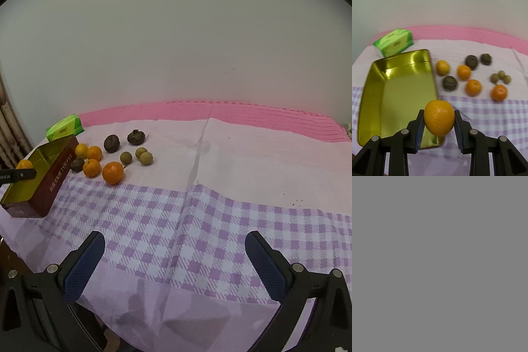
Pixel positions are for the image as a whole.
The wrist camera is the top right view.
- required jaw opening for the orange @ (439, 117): 3cm
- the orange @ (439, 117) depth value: 10cm
